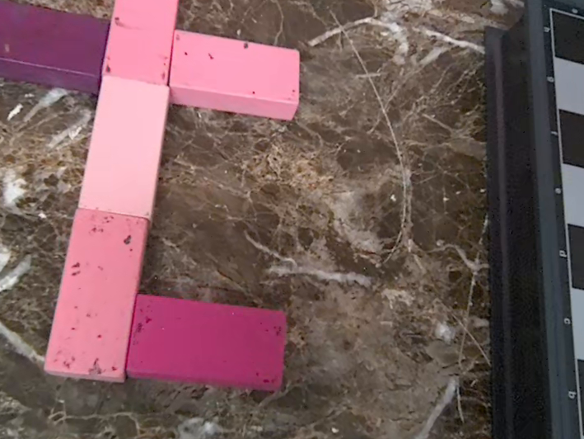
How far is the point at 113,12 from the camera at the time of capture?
0.268m

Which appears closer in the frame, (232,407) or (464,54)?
(232,407)

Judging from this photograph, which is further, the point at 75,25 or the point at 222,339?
the point at 75,25

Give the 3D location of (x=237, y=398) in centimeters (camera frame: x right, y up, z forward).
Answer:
(-2.3, -6.8, 22.4)

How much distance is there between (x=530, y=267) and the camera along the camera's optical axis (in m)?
0.251

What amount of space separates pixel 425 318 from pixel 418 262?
0.97 inches

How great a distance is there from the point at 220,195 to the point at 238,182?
10mm

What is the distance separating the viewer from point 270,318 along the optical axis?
0.732 ft

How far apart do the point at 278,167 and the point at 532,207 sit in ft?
0.380

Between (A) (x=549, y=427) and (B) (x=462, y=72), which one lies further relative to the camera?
(B) (x=462, y=72)

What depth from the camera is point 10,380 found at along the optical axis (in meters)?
0.204

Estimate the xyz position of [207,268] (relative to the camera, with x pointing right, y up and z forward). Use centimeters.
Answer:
(-3.7, -2.0, 23.9)

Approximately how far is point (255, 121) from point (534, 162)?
5.08 inches

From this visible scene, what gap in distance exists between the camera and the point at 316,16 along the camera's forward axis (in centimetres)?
30.0

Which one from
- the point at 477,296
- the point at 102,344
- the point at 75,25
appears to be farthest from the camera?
the point at 477,296

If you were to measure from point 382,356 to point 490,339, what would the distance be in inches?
2.17

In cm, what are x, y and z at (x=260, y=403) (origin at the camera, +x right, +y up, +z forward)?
(-1.3, -7.0, 22.6)

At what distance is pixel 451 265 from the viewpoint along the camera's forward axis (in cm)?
27.1

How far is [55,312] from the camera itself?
20.3 cm

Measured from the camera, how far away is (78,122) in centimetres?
24.5

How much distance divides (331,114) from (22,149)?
0.146m

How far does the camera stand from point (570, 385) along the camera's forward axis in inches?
8.75

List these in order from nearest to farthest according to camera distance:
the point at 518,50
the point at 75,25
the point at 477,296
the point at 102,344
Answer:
1. the point at 102,344
2. the point at 75,25
3. the point at 477,296
4. the point at 518,50
